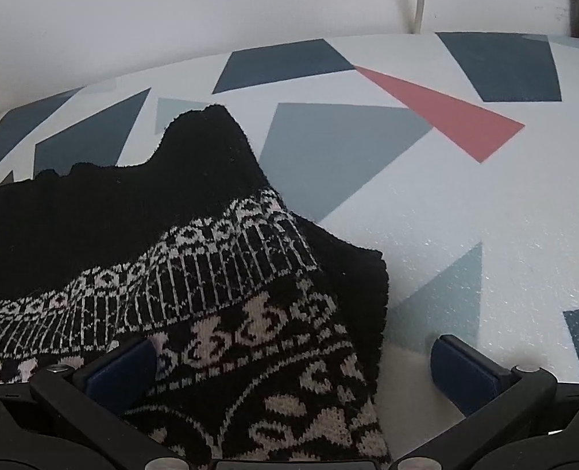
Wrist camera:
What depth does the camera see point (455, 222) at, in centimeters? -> about 19.0 cm
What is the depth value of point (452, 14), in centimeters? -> about 31.8 cm
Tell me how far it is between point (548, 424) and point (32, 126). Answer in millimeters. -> about 419 mm
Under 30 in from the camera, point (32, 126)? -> yep
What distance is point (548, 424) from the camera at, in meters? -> about 0.075 m
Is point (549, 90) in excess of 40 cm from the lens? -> nope
